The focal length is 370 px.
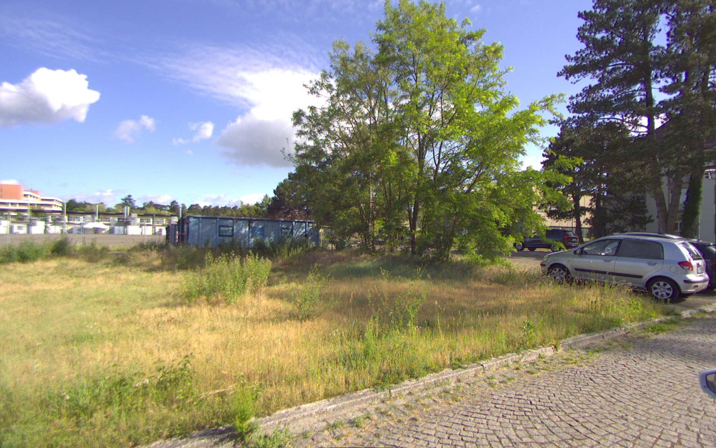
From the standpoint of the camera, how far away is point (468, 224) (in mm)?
10866

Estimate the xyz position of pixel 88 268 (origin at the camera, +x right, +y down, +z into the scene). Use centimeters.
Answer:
(-798, 120, 1078)

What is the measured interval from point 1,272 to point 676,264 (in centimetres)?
1690

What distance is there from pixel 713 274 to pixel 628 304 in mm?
5643

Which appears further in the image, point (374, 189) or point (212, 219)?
point (374, 189)

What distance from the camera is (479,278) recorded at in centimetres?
1036

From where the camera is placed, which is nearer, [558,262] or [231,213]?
[558,262]

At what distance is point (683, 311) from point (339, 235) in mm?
13123

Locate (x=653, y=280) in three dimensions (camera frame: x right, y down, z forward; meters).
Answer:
(7.13, 1.26, 8.95)

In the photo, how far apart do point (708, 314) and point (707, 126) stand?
1998 cm

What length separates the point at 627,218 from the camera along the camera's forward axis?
4733cm

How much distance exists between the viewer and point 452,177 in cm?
1111

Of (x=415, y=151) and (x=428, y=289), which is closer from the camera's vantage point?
(x=428, y=289)

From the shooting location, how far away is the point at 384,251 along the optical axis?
44.9 feet

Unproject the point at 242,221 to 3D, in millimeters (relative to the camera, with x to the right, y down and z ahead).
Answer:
(-5606, -230, 17462)

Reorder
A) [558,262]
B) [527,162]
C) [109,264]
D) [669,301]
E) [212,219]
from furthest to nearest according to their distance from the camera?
[212,219] → [527,162] → [109,264] → [558,262] → [669,301]

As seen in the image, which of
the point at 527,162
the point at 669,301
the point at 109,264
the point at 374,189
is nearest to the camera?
the point at 669,301

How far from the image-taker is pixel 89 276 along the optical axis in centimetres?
945

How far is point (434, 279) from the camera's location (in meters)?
10.0

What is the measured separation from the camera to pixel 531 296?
7.64 m

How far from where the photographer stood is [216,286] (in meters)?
7.84

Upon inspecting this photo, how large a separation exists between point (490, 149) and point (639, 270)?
4853 millimetres

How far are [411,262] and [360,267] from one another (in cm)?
193
